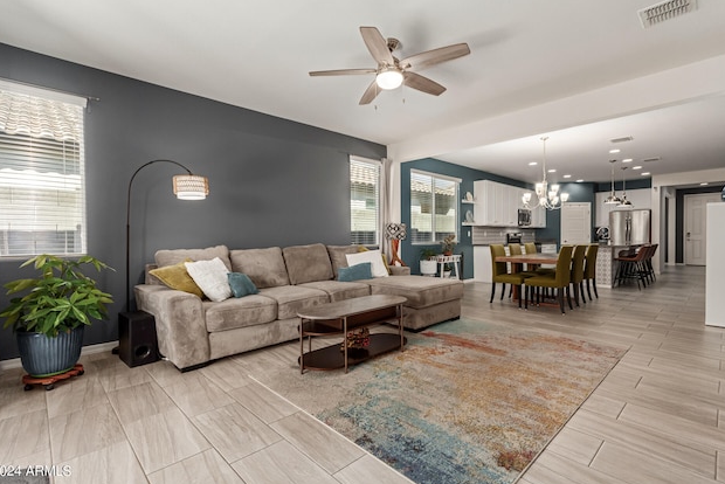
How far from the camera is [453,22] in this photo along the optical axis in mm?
2688

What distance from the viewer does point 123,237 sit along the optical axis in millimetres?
3590

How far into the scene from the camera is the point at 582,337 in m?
3.75

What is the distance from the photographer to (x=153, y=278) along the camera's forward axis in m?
3.54

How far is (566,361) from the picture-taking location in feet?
9.90

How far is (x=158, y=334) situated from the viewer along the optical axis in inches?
122

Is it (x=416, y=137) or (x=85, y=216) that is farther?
(x=416, y=137)

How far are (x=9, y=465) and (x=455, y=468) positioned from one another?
2.17 m

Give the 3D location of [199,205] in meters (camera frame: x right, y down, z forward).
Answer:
(-1.90, -0.43, 4.11)

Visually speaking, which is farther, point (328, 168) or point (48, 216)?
point (328, 168)

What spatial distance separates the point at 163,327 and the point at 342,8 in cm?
290

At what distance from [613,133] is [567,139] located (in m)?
0.62

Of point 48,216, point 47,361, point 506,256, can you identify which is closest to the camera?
point 47,361

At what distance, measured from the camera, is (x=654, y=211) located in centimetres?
960

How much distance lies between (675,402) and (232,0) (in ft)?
13.2

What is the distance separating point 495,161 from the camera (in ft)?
24.8

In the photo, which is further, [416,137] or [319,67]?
[416,137]

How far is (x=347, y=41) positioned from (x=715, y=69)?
11.1 feet

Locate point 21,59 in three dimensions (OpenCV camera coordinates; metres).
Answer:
(-2.97, -1.60, 3.09)

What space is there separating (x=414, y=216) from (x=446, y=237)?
935 mm

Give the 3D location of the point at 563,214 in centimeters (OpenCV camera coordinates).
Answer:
(633, -87, 1107)

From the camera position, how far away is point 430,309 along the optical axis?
4099 millimetres

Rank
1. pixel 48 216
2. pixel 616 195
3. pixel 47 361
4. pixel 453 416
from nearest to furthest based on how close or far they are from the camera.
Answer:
pixel 453 416 < pixel 47 361 < pixel 48 216 < pixel 616 195
